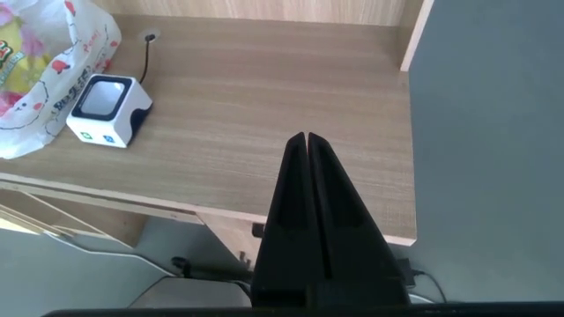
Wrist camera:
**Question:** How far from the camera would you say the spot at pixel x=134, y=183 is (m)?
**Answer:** 0.457 meters

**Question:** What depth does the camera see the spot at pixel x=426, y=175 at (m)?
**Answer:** 1.195 meters

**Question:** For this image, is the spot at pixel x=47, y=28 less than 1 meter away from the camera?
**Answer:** yep

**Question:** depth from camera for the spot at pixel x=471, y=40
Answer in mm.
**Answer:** 1584 millimeters

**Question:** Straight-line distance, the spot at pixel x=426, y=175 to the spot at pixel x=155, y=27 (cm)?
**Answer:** 111.1 centimeters

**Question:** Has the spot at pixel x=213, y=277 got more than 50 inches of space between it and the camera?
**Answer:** nope

